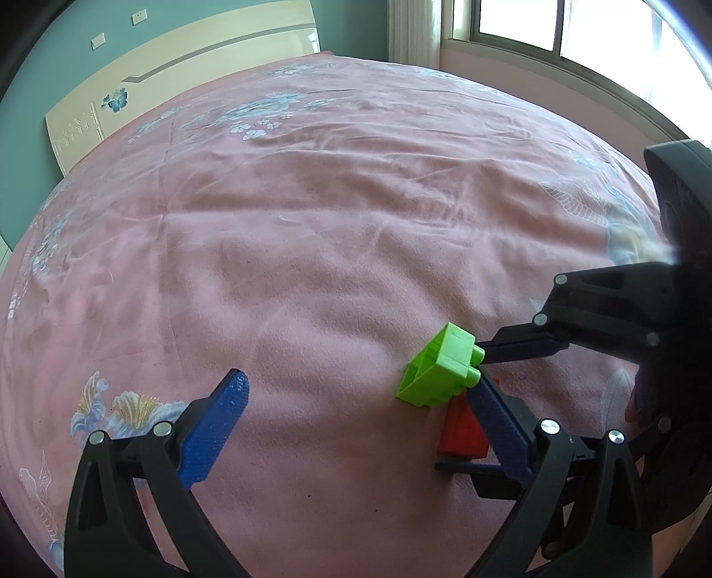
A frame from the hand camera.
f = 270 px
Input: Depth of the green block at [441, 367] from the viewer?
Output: 3.7 inches
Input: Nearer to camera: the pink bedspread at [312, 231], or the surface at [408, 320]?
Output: the surface at [408, 320]
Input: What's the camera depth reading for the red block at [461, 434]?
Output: 4.0 inches
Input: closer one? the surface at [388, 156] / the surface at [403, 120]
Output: the surface at [388, 156]
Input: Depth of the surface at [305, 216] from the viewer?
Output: 8.0 inches
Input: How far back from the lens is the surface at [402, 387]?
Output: 4.8 inches
